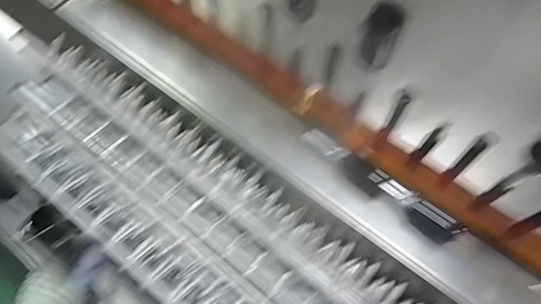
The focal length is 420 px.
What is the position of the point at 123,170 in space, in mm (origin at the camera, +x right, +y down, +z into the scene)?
(-252, 33, 721)

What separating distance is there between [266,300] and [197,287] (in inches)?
4.27

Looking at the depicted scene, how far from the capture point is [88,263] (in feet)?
1.581

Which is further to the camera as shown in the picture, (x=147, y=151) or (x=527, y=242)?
(x=147, y=151)

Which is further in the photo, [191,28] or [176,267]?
[191,28]

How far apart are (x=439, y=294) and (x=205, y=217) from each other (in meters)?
0.371

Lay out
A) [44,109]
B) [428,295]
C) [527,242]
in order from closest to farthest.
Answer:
[527,242] < [428,295] < [44,109]

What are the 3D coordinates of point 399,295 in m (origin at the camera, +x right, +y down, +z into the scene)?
(0.186, 0.209, 0.605)

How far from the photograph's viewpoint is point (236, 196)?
668mm

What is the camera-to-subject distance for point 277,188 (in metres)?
0.694

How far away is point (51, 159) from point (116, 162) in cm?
12.8

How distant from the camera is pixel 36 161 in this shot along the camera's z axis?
2.450 ft

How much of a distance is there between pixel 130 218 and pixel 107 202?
0.051 meters

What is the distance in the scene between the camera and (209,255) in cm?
65.0

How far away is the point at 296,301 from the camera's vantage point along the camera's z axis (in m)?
0.616

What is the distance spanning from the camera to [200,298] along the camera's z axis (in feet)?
2.075

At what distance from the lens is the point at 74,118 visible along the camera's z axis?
765 mm

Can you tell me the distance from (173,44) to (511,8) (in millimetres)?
736

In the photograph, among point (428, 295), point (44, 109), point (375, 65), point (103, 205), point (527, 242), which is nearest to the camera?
point (375, 65)

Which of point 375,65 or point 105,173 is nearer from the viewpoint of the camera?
point 375,65

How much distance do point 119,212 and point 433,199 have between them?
1.607 feet

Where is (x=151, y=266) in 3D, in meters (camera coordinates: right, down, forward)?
(-0.189, 0.182, 0.661)

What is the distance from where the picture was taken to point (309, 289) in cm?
61.9
